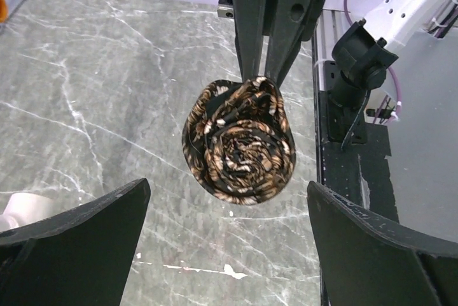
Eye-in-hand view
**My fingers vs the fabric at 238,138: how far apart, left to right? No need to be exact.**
Approximately 6 millimetres right.

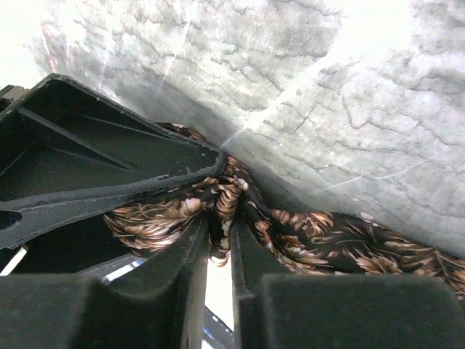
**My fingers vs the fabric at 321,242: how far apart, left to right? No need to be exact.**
Approximately 37 millimetres right.

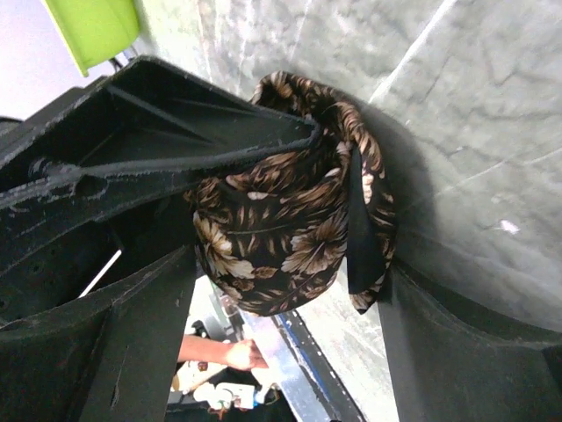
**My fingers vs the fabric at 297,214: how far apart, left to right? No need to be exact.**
Approximately 6 millimetres right.

